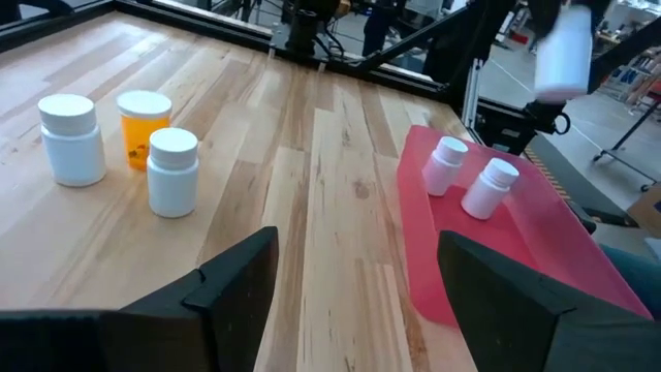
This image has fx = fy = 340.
Quick one: the bottle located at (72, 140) relative to the gripper fingertips, in inches, axes x right, y down, z forward? -> -8.7, -2.3, 6.2
